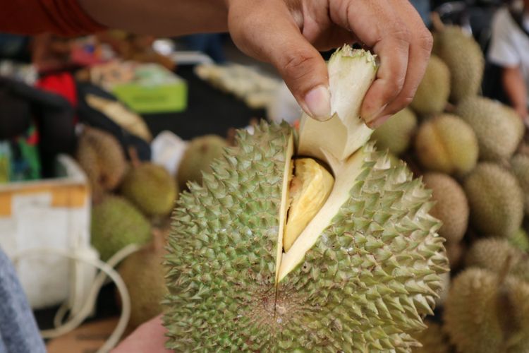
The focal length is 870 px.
In this picture, how far from the camera is pixel (305, 282), in centimeters? Digits only. Answer: 48
Pixel (385, 32) and pixel (172, 23): which is further from the camera? Answer: pixel (172, 23)
If you stretched a string from pixel (270, 175) straight to the durian fruit at (322, 265), how long would it be, in centimeters? Digits only. Answer: 6
